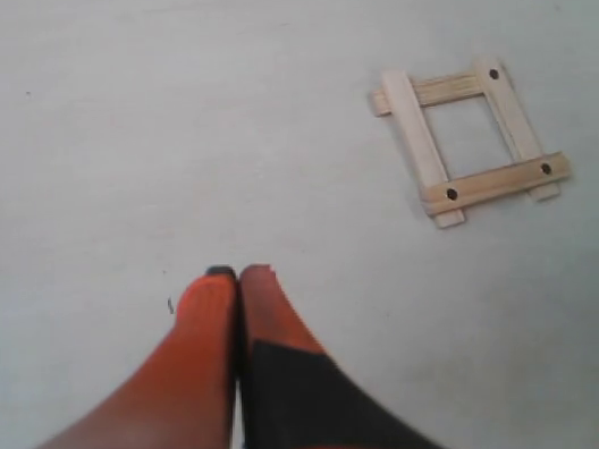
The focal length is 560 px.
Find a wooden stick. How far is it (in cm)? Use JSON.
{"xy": [469, 191], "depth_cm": 36.0}
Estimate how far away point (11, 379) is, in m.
0.281
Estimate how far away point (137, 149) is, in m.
0.341
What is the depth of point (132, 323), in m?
0.302
